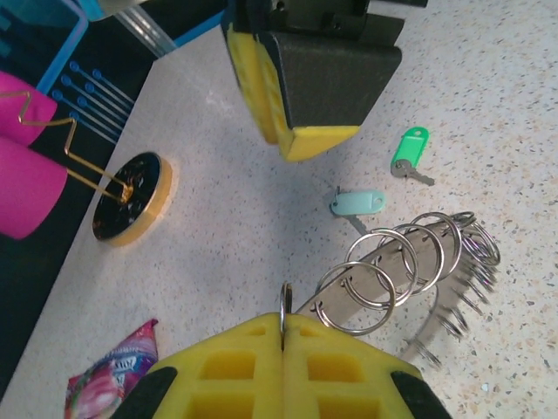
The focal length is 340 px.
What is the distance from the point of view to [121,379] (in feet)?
1.074

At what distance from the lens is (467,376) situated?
204mm

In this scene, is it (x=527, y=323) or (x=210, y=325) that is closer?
(x=527, y=323)

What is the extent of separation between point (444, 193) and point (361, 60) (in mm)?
167

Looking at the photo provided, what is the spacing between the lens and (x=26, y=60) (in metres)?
0.577

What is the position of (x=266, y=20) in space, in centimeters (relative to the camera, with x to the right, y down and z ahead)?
(-0.5, -6.9, 12.4)

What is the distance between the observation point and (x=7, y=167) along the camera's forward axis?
0.963ft

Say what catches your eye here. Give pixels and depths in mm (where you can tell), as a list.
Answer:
- green key (410, 149): 296 mm
- keyring (410, 249)
- tabletop (506, 87): 274 mm
- pale key (357, 202): 299 mm

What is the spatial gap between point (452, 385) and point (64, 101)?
720 mm

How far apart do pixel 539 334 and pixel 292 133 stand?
0.186m

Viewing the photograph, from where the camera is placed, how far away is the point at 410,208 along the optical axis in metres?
0.274

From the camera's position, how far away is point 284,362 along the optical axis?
0.067 metres

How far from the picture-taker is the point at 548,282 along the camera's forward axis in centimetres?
20.3

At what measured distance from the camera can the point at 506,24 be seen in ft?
0.989

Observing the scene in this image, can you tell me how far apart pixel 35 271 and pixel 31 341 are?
0.108 metres

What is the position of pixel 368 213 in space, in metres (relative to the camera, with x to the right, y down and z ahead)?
(0.077, 0.004, 0.291)

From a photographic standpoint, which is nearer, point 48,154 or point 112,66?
point 48,154

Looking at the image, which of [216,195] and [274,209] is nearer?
[274,209]
